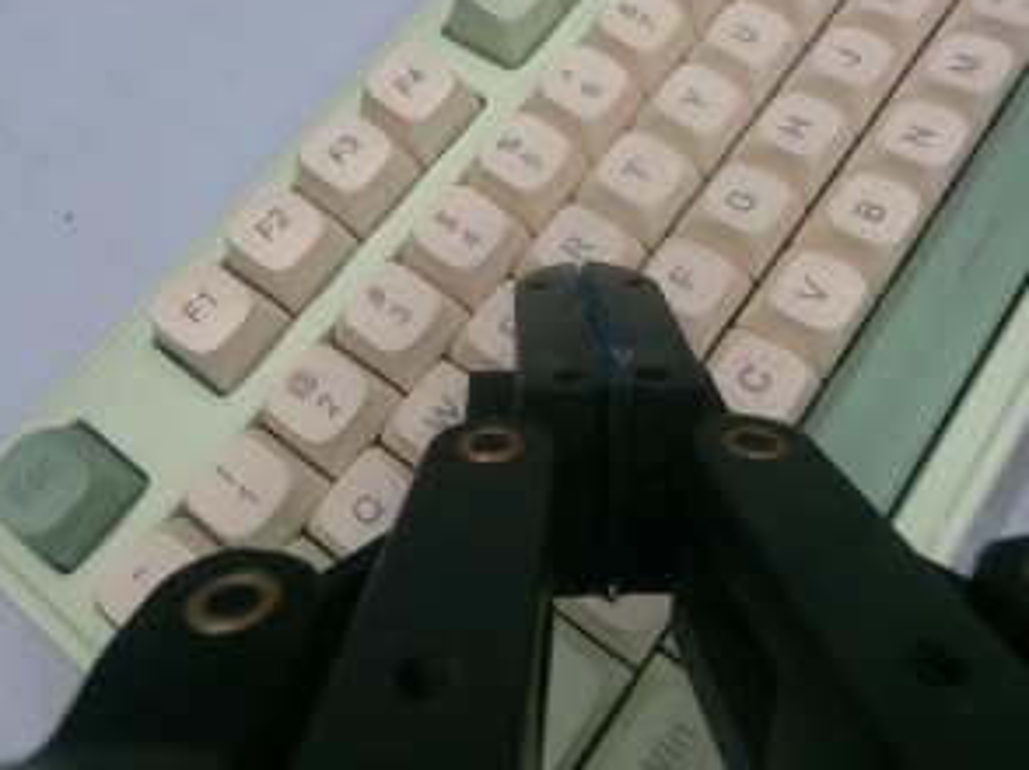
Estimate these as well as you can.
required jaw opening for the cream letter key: 1.6 cm
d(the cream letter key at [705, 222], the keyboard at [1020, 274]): 5.3 cm
